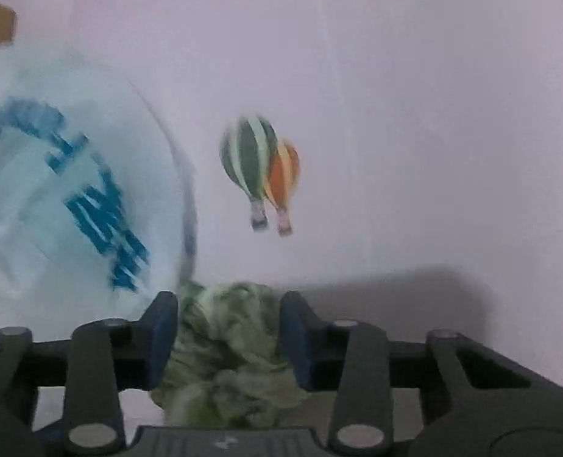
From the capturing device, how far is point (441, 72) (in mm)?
165

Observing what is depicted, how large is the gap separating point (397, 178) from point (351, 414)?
0.122 m

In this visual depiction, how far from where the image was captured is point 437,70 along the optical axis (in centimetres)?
16.6

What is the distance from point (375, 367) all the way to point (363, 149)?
0.385ft

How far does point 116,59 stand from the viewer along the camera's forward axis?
26.9 cm

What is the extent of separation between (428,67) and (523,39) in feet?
0.137

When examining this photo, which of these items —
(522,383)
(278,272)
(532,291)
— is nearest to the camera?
(522,383)

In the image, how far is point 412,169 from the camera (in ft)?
0.560

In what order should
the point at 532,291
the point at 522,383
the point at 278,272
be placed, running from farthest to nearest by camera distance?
the point at 278,272 → the point at 532,291 → the point at 522,383

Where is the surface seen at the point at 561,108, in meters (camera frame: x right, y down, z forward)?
(0.103, -0.043, 0.138)

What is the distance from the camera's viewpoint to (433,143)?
0.545 feet

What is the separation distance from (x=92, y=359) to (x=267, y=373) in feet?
0.244

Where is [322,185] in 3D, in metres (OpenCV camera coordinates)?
(0.017, -0.018, 0.191)

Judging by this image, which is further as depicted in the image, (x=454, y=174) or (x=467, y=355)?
(x=454, y=174)

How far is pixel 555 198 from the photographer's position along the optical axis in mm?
139

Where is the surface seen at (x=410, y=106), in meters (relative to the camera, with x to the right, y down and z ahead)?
(0.052, -0.048, 0.171)

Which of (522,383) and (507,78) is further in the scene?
(507,78)

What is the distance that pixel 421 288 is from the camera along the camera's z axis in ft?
0.535

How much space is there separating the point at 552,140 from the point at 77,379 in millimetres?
161

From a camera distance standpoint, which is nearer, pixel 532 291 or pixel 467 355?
pixel 467 355

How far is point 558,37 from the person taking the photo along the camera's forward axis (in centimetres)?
13.8

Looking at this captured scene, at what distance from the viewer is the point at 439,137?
0.543 ft

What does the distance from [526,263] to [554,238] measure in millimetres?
14
